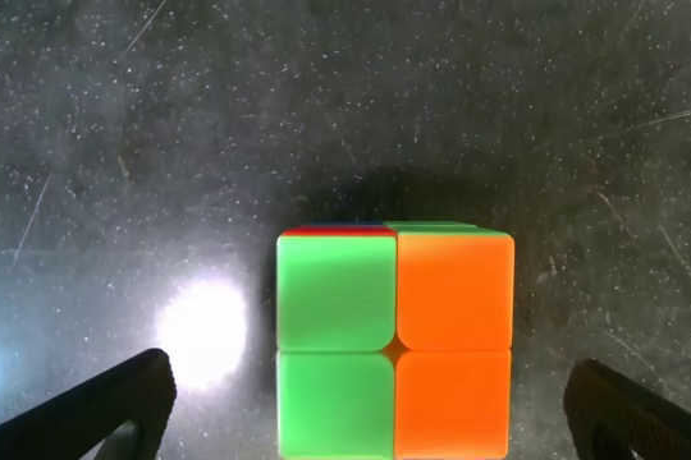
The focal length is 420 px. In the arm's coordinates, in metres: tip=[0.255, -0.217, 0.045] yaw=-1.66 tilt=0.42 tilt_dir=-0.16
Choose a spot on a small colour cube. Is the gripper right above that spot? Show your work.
Small colour cube: pixel (396, 339)
Spot straight below the gripper: (371, 362)
Offset right in the picture ≈ 0.004 m
Offset up in the picture ≈ 0.008 m
Picture right, in the arm's axes = (cos(yaw), sin(yaw)) = (cos(-1.66), sin(-1.66)) = (-0.089, -0.996)
Picture up, in the arm's axes = (-sin(yaw), cos(yaw)) = (0.996, -0.089)
Move = offset right × picture right + offset up × picture up = 0.004 × (-0.089, -0.996) + 0.008 × (0.996, -0.089) = (0.008, -0.005) m
Target = tip + move = (0.255, -0.217) + (0.008, -0.005) = (0.263, -0.222) m
Length of the move = √(0.008² + (-0.005)²) = 0.009 m
Lined up (within 0.02 m)? 0.009 < 0.02, so yes
